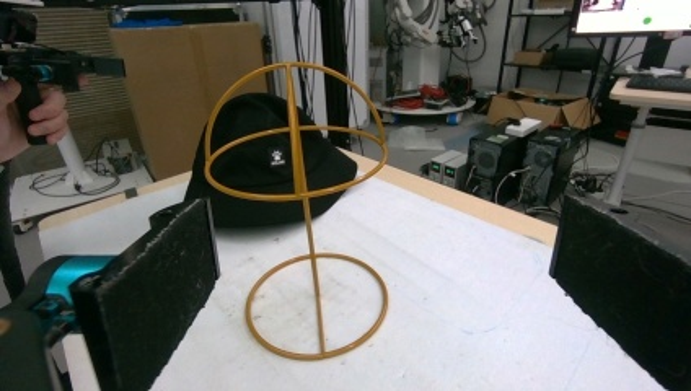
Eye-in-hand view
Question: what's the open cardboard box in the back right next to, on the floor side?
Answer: black electronics boxes

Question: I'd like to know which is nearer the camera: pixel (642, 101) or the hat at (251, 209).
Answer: The nearer one is the hat at (251, 209).

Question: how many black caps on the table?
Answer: There is one black cap on the table.

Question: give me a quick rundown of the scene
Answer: A gold wire hat stand and a black cap sit on a white-topped table, with dark gripper jaws at the left and right edges. Behind it is a cluttered lab with cardboard boxes, black electronics, cables and part of a screen. A hand holding a black device is visible at the upper left.

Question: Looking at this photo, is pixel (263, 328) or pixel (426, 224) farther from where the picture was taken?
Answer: My answer is pixel (426, 224).

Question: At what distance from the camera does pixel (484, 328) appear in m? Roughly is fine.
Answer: 0.36 m, roughly.

